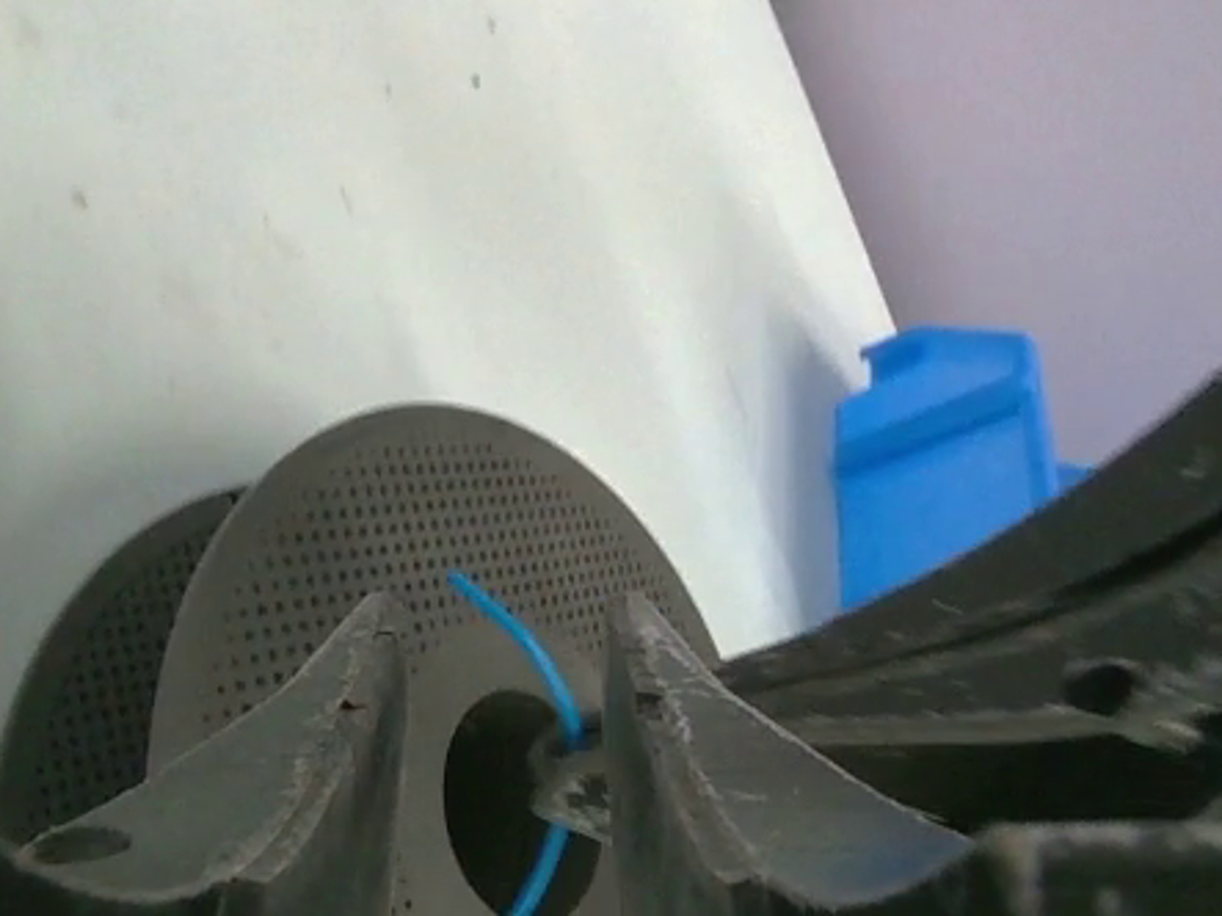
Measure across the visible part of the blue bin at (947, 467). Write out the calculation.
True size ~ 10.8 cm
Edge pixels: (838, 487), (1042, 396)
Size in the image = sqrt((1042 - 838)**2 + (487 - 396)**2) = 223 px
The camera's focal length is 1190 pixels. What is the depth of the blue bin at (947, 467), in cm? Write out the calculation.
Depth = focal length * true size / size in the image = 1190 * 10.8 / 223 = 57.6 cm
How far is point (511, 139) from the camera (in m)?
0.50
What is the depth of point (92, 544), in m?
0.29
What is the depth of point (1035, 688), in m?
0.17
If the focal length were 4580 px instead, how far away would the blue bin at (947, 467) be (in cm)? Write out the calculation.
Depth = focal length * true size / size in the image = 4580 * 10.8 / 223 = 221.8 cm
